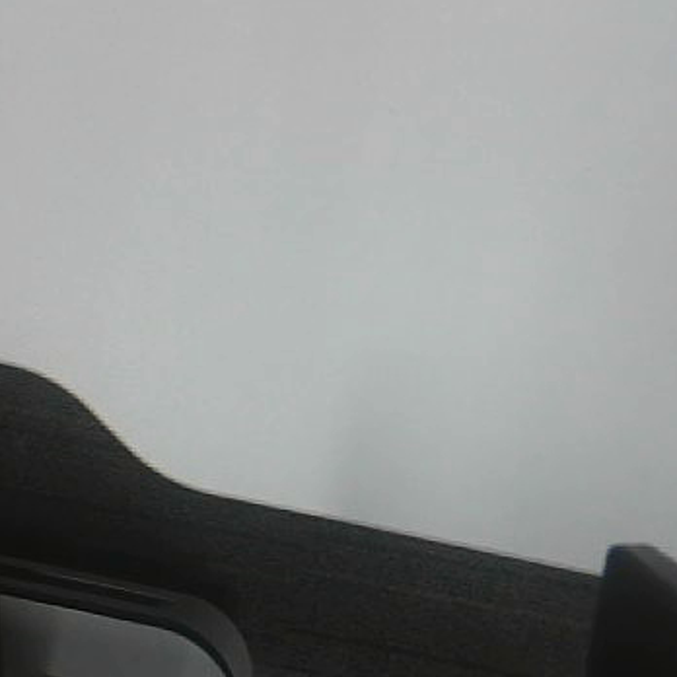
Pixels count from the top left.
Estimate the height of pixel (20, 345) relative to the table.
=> about 0.0 centimetres
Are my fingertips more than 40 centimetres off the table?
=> no
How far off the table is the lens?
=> about 27.7 centimetres
